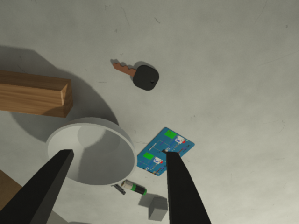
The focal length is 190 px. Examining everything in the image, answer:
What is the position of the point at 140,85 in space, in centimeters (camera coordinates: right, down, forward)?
(-1.0, -3.0, 21.0)

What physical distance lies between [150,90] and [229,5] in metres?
0.111

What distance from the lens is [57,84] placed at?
0.194 m

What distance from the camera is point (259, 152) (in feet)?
0.896

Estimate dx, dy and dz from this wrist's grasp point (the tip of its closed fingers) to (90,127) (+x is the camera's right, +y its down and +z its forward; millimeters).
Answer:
(-57, -6, 122)

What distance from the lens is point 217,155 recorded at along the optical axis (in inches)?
10.87

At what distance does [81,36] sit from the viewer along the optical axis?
18.5 cm

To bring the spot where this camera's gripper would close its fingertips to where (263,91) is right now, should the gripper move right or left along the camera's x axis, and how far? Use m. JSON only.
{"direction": "right", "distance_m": 0.151}

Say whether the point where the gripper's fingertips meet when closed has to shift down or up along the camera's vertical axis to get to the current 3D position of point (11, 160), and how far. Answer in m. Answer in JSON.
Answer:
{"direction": "down", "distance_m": 0.047}

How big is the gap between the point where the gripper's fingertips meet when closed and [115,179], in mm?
148

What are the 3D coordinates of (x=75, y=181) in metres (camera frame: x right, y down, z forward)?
(-0.097, 0.091, 0.246)

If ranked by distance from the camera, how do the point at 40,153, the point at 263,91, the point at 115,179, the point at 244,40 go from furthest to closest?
the point at 40,153, the point at 115,179, the point at 263,91, the point at 244,40

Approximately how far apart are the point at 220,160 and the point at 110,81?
0.199 metres

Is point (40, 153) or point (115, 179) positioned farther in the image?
point (40, 153)

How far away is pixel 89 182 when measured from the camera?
0.828ft

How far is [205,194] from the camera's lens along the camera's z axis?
13.04 inches

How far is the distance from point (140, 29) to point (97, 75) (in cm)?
6.8

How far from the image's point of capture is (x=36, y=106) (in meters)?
0.197

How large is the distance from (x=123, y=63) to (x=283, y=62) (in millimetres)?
169

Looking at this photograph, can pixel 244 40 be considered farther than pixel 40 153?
No

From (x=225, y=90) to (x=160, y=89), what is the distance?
75mm

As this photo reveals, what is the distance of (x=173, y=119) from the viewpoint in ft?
0.789

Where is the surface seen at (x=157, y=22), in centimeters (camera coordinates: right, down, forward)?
(0.7, -8.5, 17.7)

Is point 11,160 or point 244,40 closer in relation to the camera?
point 244,40

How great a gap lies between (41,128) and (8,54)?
0.326ft

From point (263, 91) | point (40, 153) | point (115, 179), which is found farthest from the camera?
point (40, 153)

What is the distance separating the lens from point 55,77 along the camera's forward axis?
0.676ft
